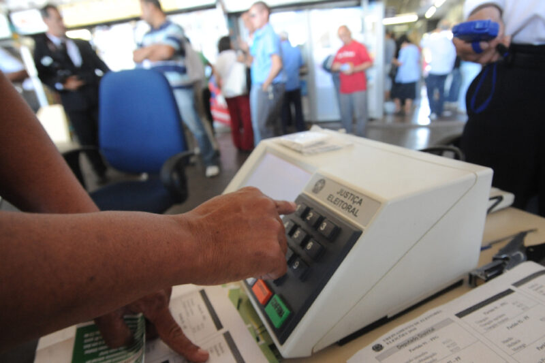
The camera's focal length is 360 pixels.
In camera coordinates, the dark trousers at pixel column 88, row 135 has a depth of 3.25 meters.
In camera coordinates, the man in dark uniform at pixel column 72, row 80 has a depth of 3.00 meters.
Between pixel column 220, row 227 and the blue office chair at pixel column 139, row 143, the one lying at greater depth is the blue office chair at pixel column 139, row 143.
